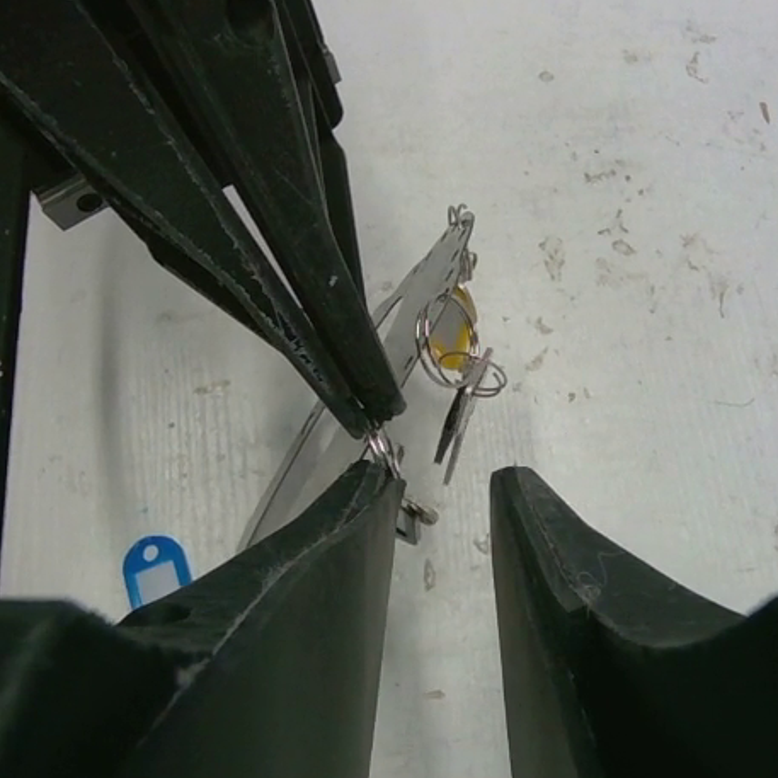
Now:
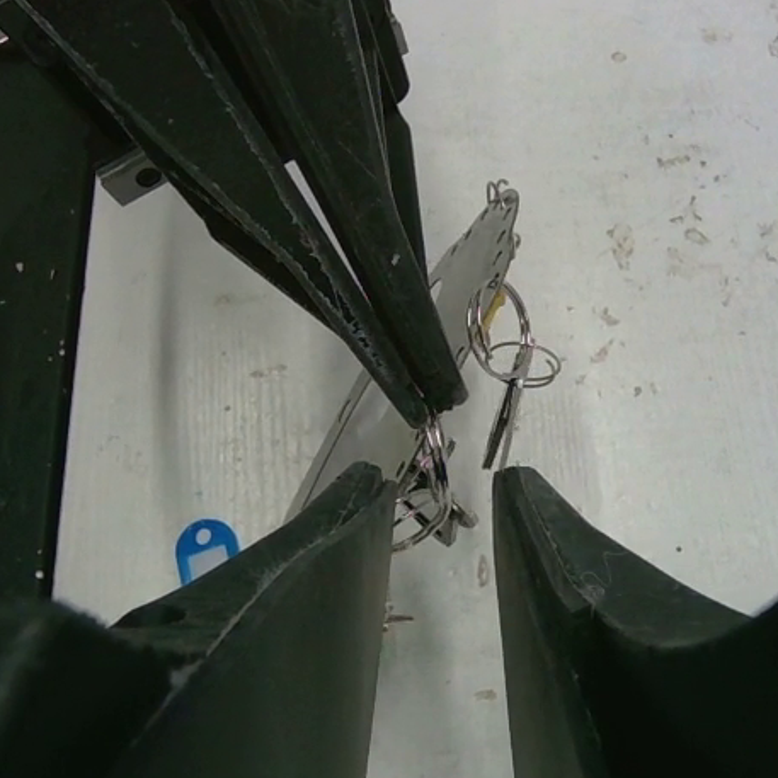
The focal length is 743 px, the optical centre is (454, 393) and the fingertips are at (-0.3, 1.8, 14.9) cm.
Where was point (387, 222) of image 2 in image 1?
[324, 245]
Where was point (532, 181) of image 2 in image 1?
[466, 196]
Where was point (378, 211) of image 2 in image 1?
[315, 236]
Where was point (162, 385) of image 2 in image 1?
[104, 404]
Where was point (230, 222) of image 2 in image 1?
[173, 246]
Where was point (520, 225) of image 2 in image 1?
[470, 243]
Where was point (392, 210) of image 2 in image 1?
[328, 234]
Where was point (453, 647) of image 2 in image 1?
[400, 650]
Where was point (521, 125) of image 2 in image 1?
[455, 142]
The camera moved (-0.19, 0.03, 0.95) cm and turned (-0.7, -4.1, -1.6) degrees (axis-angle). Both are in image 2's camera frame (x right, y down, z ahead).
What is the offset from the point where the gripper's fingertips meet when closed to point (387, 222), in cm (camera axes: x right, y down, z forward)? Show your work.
Match in image 1: (324, 245)
Lens distortion: small, but the shift is too small to rely on once the turn is undone
Depth by eye ≈ 13.3 cm
Right of the camera = (x - centre x) × depth / focal length = (387 - 454) × 13.3 / 743 = -1.2 cm
Down from the camera = (y - centre y) × depth / focal length = (222 - 393) × 13.3 / 743 = -3.1 cm
From the fingertips = (right, down, depth) - fingertips = (-1.2, -3.1, 13.3) - (-0.3, 1.8, 14.9) = (-0.9, -4.9, -1.6) cm
Is that point where the fingertips would close? no
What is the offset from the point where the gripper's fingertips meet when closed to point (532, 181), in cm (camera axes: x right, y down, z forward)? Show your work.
Match in image 1: (466, 196)
Lens distortion: small
Corrected for the turn = (466, 196) rotated by (0.7, 4.1, 1.6) degrees = (525, 187)
Disparity in x = 525 - 532 = -7 px, too small to triangulate
Depth by eye ≈ 32.3 cm
Right of the camera = (x - centre x) × depth / focal length = (532 - 454) × 32.3 / 743 = 3.4 cm
Down from the camera = (y - centre y) × depth / focal length = (181 - 393) × 32.3 / 743 = -9.2 cm
From the fingertips = (right, down, depth) - fingertips = (3.4, -9.2, 32.3) - (-0.3, 1.8, 14.9) = (3.7, -11.0, 17.4) cm
Is that point where the fingertips would close? no
